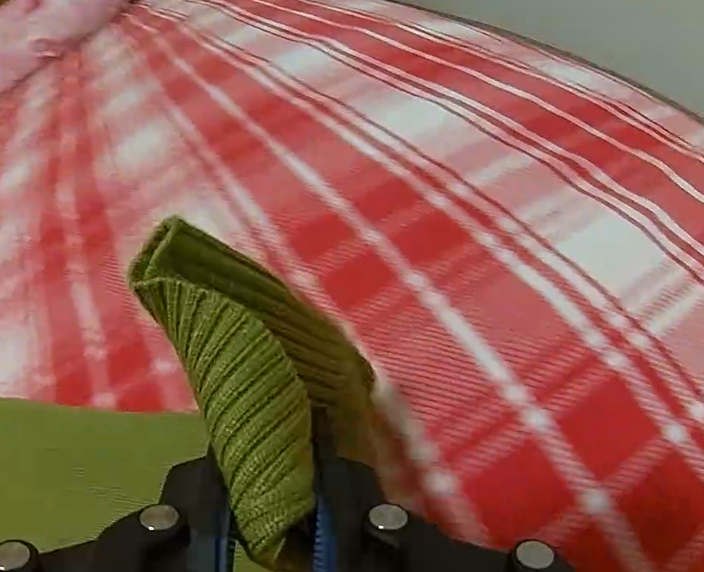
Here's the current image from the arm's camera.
* **camera range to the spot at (374, 82) (centimeters):** 36.5
* **sensor-to-spot at (185, 104) distance (centimeters):** 43.1
* **camera-nearest of the spot at (106, 379) and the spot at (458, 158):** spot at (106, 379)
* **real distance the spot at (185, 104) to the spot at (357, 496) (centimeters):** 44.1
* **the spot at (8, 215) z-depth (centimeters):** 41.8
* **the spot at (357, 496) depth estimate (centimeters):** 8.2
* **depth to the spot at (608, 408) (centimeters):** 16.3
